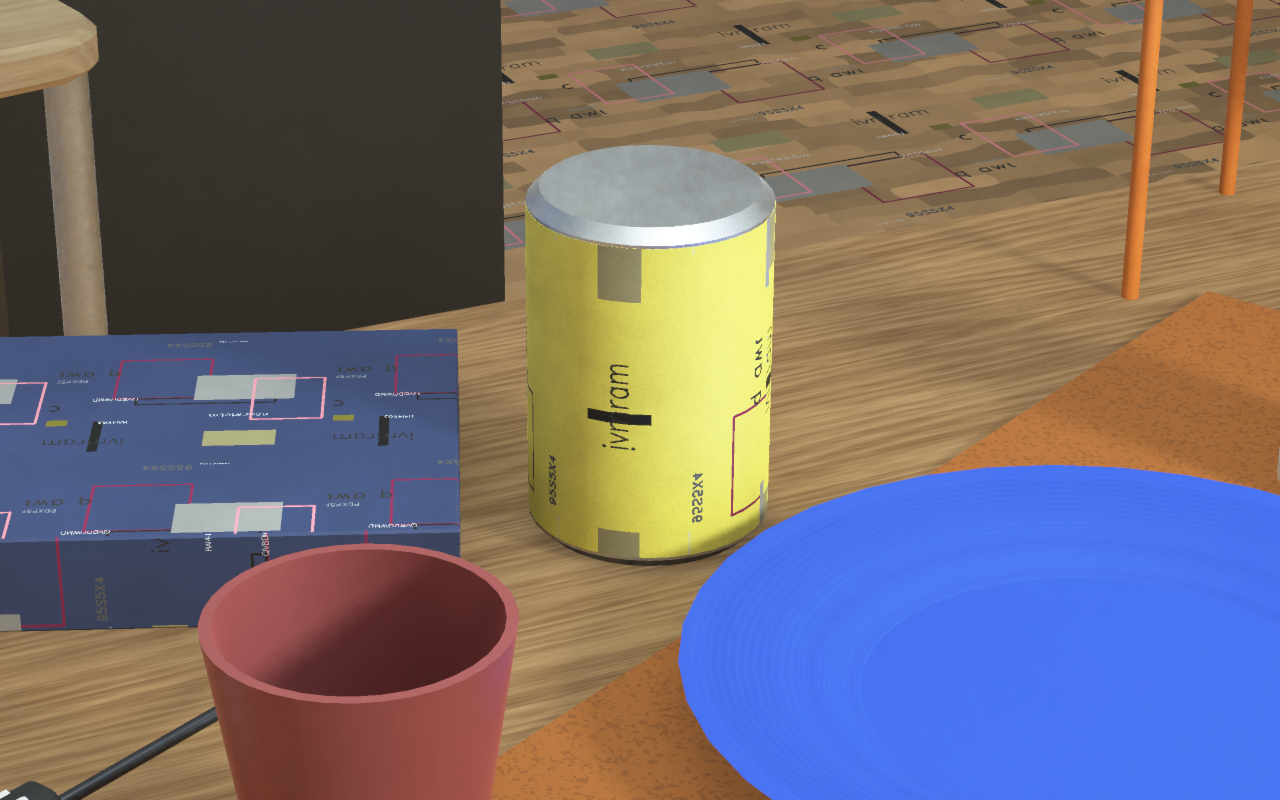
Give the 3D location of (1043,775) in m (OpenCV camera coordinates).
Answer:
(0.106, 0.099, 0.796)

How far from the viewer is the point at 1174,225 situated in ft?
3.793

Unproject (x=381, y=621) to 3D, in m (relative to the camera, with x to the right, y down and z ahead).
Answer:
(-0.065, 0.055, 0.758)

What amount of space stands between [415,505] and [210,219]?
4.994ft

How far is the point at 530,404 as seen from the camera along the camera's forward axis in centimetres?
91.4

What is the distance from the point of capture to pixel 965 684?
838mm

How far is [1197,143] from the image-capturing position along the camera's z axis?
298.3cm

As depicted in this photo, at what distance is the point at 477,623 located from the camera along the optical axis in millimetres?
743

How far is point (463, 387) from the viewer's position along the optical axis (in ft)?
3.356

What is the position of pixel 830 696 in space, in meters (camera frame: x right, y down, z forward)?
(0.052, 0.081, 0.825)

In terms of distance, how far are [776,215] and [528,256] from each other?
6.317 ft

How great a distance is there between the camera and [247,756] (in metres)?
0.709

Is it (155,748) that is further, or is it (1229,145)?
(1229,145)

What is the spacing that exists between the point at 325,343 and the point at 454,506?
123 millimetres

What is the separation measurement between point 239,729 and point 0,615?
0.618 feet

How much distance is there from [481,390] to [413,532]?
0.160 m

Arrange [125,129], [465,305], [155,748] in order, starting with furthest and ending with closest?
[465,305] > [125,129] > [155,748]

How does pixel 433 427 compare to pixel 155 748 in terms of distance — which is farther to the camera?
pixel 433 427

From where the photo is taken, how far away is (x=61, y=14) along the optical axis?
1883 mm

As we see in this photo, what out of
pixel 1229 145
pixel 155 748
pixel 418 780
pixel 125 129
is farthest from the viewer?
pixel 125 129

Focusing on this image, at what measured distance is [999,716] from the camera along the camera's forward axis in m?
0.822

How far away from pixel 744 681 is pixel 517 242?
6.373ft
